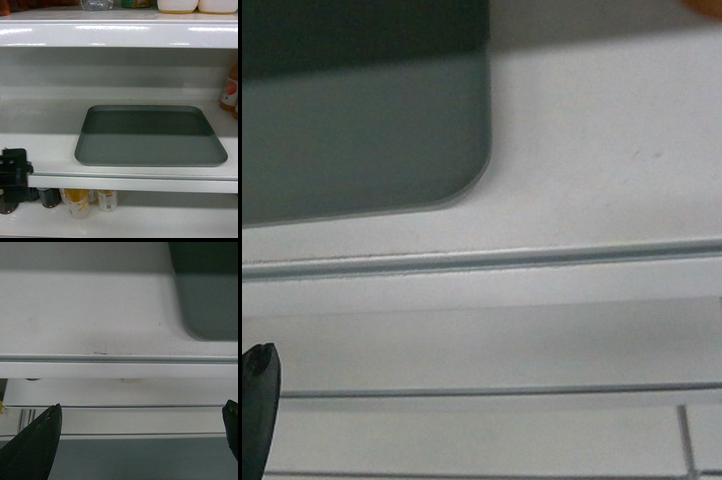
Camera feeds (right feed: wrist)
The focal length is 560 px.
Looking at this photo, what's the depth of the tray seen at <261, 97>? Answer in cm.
approximately 34.0 cm

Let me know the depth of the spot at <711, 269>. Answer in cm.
approximately 25.9 cm

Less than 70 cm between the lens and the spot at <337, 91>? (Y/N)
Y

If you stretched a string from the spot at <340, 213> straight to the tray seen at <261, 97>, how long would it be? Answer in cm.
approximately 11.2 cm

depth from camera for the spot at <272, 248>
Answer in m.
approximately 0.287 m

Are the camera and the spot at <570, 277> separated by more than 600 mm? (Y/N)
N

